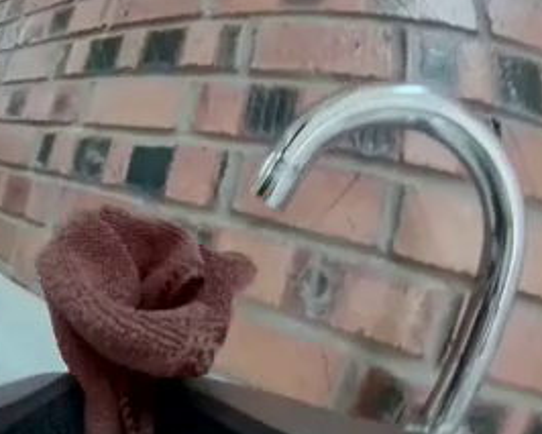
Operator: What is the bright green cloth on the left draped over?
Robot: The cloth is not bright green but reddish-brown, and it is draped over a dark edge.
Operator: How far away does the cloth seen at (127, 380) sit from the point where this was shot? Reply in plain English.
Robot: Estimated at 8.5 cm.
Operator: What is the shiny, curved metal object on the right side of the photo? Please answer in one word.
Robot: Faucet
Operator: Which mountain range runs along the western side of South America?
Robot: The Andes run along the western side of South America.
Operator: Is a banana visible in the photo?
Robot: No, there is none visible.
